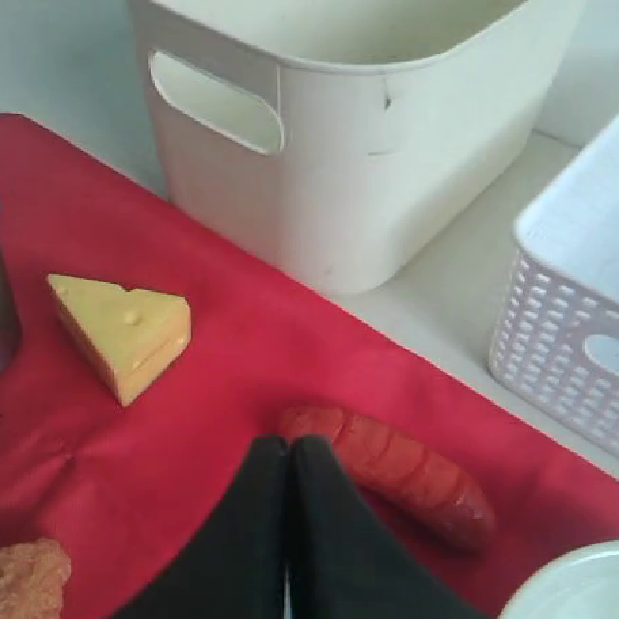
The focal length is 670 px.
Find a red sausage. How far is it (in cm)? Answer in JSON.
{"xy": [388, 462], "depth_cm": 26.3}
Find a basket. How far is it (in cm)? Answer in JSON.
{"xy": [329, 129], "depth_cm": 26.5}
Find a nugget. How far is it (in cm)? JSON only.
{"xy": [8, 610], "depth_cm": 22.7}
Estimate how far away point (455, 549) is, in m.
0.26
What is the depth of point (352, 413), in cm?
27.9
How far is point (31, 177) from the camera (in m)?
0.40
